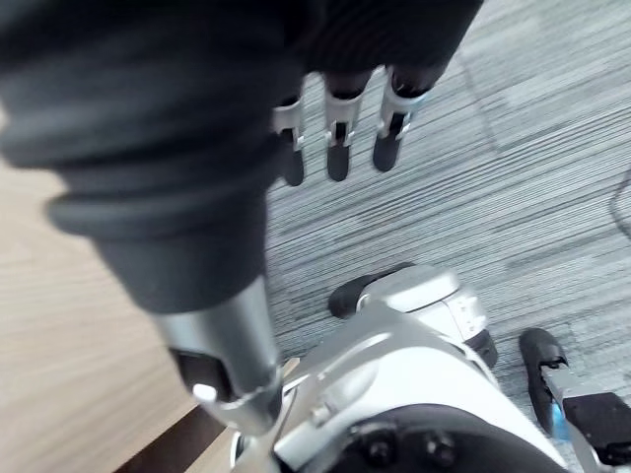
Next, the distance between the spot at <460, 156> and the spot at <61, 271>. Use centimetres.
It comes to 61 centimetres.
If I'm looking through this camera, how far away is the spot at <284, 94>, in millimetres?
Its depth is about 57 millimetres.
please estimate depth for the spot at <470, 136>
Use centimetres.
It's roughly 54 centimetres from the lens.
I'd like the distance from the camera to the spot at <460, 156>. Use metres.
I'd say 0.54 metres.
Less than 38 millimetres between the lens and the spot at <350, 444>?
No.
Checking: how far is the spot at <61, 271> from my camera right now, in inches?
That's 12 inches.
